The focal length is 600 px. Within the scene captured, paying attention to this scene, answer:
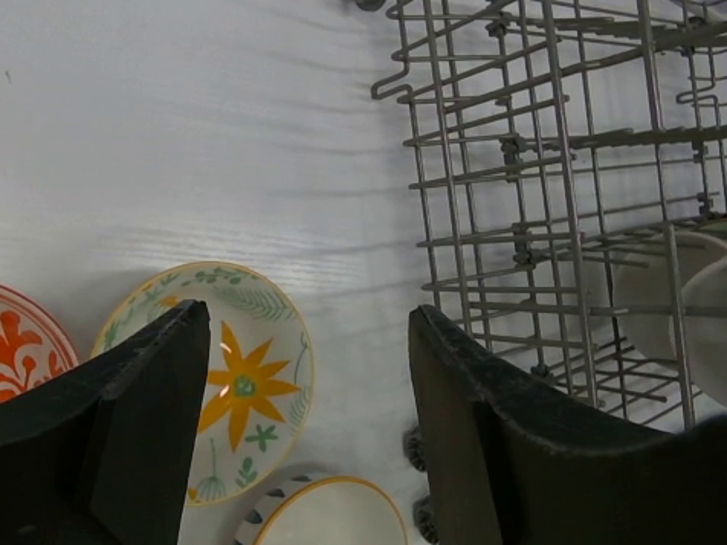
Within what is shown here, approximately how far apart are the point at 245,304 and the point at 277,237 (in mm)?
61

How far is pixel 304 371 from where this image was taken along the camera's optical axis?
336 millimetres

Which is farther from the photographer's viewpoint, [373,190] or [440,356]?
[373,190]

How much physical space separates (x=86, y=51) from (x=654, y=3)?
1.890ft

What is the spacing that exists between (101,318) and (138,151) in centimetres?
9.4

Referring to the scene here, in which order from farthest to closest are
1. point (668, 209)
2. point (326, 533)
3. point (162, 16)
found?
point (668, 209), point (326, 533), point (162, 16)

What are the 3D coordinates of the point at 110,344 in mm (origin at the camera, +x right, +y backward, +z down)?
(-121, -280, 34)

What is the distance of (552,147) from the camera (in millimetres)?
512

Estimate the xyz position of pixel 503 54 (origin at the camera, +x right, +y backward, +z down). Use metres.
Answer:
(0.117, -0.501, -0.184)

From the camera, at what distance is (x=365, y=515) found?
372mm

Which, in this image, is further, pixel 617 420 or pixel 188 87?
pixel 188 87

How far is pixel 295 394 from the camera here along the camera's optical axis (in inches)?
13.20

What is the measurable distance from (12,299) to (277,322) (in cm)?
13.7

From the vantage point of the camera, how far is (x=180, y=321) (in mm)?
125

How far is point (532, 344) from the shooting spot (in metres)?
0.48

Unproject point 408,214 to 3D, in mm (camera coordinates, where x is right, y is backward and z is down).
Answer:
(33, -445, -43)

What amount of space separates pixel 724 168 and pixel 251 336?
1.939 ft

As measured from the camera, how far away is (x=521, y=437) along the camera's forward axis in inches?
2.61

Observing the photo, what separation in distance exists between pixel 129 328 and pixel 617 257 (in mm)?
433

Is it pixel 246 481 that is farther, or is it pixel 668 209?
pixel 668 209

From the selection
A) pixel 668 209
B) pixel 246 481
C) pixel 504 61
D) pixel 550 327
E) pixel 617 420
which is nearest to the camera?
pixel 617 420

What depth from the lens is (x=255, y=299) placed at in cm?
32.9

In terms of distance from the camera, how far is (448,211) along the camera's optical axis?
464 mm
